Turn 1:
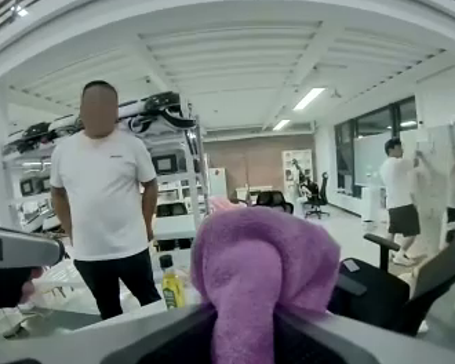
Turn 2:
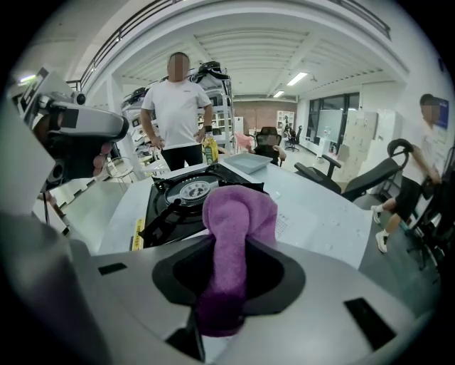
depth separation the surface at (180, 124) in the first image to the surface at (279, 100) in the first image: 9 ft
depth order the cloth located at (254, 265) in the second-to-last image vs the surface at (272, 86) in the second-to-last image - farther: the surface at (272, 86) in the second-to-last image
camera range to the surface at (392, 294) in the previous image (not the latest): 3 ft
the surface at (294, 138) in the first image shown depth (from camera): 19 ft
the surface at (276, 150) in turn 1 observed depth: 19 ft
